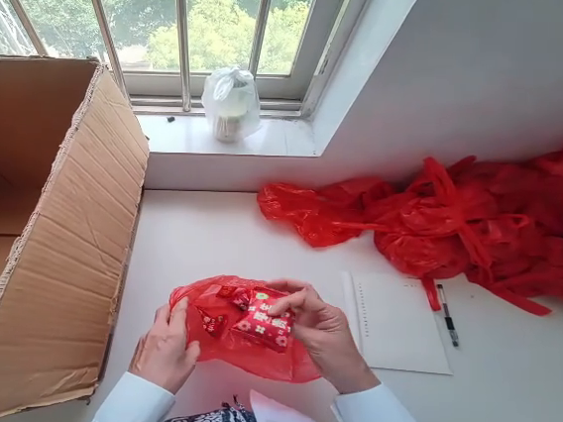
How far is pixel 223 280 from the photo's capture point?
458mm

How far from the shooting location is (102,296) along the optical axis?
1.062 feet

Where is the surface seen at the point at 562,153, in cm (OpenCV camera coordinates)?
(49.9, -13.8, 72.6)

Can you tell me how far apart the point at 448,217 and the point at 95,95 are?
2.132 feet

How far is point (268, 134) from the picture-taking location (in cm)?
69.9

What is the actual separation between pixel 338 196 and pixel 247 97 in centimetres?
37.0

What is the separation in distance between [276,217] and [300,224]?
5.4 cm

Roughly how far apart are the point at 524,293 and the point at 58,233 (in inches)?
34.41

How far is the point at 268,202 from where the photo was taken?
67.9cm

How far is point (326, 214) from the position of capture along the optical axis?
760 millimetres

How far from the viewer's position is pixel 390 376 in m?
0.569

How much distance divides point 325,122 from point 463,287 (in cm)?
54.0

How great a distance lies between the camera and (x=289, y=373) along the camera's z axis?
46.3 centimetres

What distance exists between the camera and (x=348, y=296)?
0.663 m

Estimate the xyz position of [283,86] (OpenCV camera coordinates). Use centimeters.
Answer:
(-0.2, -36.8, 73.5)

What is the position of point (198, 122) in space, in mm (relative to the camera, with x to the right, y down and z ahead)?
(-191, -269, 703)

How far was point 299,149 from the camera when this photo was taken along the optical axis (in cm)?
68.1
